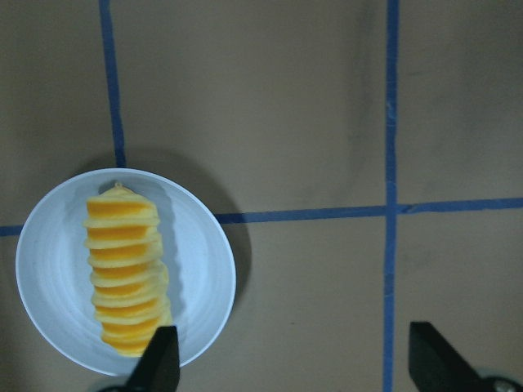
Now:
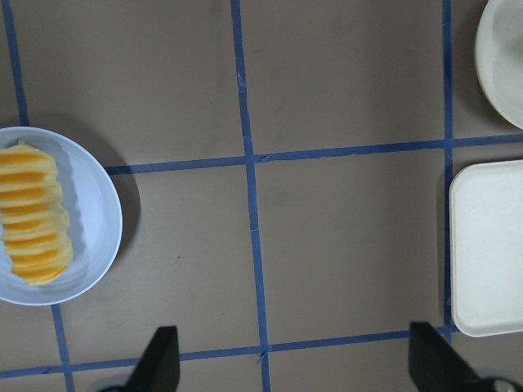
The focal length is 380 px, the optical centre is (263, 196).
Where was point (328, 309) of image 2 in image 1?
out of view
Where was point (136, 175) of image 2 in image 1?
[249, 225]
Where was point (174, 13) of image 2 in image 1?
[311, 25]
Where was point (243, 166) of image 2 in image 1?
[383, 217]
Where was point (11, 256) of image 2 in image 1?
[103, 323]
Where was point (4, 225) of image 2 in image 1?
[97, 288]
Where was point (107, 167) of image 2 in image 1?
[217, 215]
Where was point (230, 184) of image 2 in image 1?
[364, 240]
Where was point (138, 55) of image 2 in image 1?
[262, 79]
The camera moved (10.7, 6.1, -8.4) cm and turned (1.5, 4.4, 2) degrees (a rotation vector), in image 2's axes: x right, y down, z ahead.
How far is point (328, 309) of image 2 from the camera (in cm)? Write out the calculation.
Same point in image 1: out of view, so can't triangulate
Depth ≈ 47.7 cm
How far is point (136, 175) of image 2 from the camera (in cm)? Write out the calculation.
Same point in image 1: (249, 225)
Lens distortion: small
With the camera's turn undone = (249, 225) rotated by (-1.5, -4.4, -2) degrees = (221, 236)
Shift in x = 221 - 136 = 85 px
Pixels from centre = 221 - 263 = -42 px
Depth = (focal length · move right - pixels from centre · move ahead) / shift = (380 · 10.7 - (-42) · (-8.4)) / 85 = (4066 - 352.8) / 85 = 3713.2 / 85 = 43.7 cm
